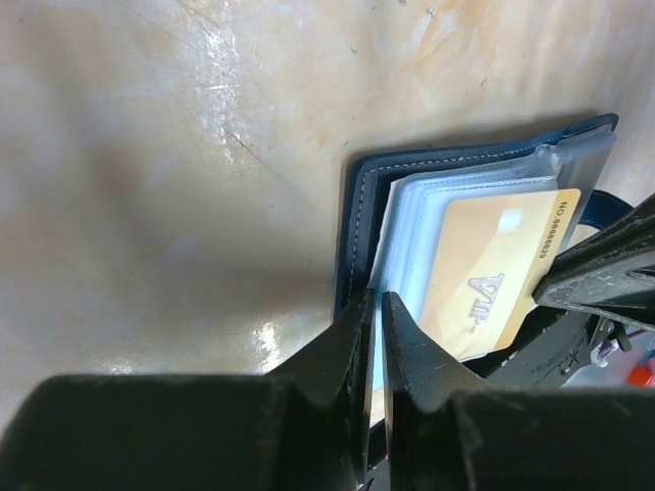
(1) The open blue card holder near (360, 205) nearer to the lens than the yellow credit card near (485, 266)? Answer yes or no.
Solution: yes
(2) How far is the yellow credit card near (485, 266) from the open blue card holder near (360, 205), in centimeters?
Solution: Estimated: 5.9 centimeters.
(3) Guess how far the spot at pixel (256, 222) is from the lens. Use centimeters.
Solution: That's 11.4 centimeters.
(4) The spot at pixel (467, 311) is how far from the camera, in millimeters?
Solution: That's 168 millimeters.
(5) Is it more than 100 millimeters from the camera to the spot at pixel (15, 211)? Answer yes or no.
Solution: no
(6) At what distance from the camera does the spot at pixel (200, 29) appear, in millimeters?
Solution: I'd estimate 85 millimeters.
